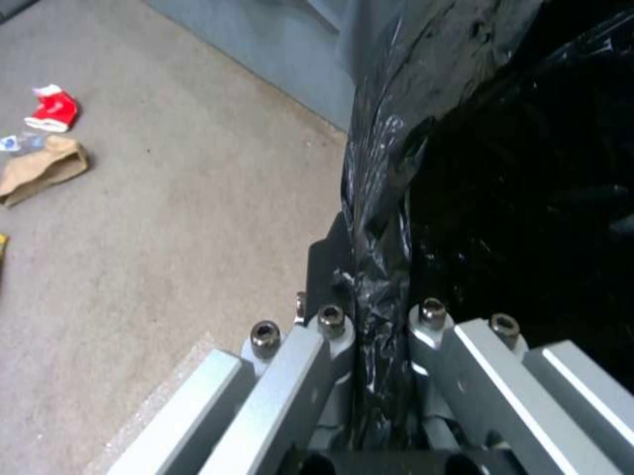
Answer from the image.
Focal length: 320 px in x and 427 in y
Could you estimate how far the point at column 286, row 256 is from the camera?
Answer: Approx. 20.5 inches.
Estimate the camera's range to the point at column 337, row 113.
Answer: Approx. 23.3 inches.
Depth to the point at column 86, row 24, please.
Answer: Approx. 43.0 inches.
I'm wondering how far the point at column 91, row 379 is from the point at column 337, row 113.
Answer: Approx. 20.2 inches.
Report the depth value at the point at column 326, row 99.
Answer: Approx. 23.3 inches.
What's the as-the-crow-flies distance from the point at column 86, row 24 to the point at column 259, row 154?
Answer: Approx. 35.9 inches.
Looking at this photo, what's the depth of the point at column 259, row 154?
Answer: Approx. 25.2 inches.
